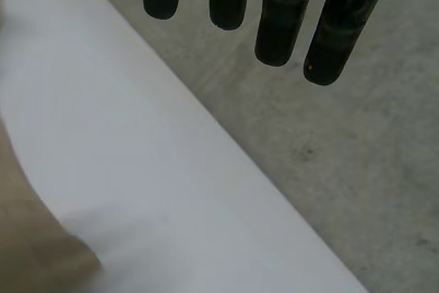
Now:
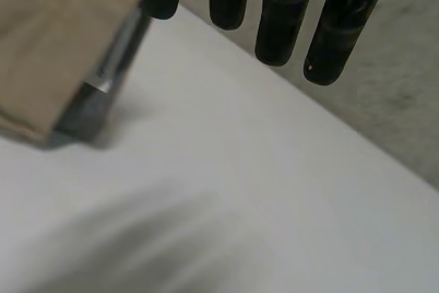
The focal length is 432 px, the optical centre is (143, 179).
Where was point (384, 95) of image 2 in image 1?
[292, 146]
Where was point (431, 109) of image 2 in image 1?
[328, 166]
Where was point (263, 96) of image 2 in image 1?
[183, 128]
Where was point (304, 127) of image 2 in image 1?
[215, 163]
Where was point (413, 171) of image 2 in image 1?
[305, 218]
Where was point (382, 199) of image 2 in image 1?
[270, 242]
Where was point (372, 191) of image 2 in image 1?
[263, 234]
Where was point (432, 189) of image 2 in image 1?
[318, 238]
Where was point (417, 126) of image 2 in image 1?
[314, 179]
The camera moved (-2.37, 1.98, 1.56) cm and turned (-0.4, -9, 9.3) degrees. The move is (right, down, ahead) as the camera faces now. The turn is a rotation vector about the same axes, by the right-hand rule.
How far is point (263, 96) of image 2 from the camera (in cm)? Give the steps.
Same point in image 1: (183, 128)
Lens distortion: small
With the camera's turn undone = (183, 128) rotated by (0.4, 9, -9.3) degrees = (243, 112)
Shift in x = 243 − 263 = -20 px
Pixels from centre = 243 − 143 = 100 px
Depth = (focal length × move right − pixels from centre × move ahead) ÷ shift = (432 × (-2.37) − 100 × 1.56) ÷ (-20) = (-1023.84 − 156) ÷ (-20) = -1179.84 ÷ (-20) = 59.0 cm
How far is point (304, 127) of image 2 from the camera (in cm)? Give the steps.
Same point in image 1: (215, 163)
Lens distortion: small
With the camera's turn undone = (215, 163) rotated by (0.4, 9, -9.3) degrees = (283, 142)
Shift in x = 283 − 304 = -21 px
Pixels from centre = 283 − 143 = 140 px
Depth = (focal length × move right − pixels from centre × move ahead) ÷ shift = (432 × (-2.37) − 140 × 1.56) ÷ (-21) = (-1023.84 − 218.4) ÷ (-21) = -1242.24 ÷ (-21) = 59.2 cm
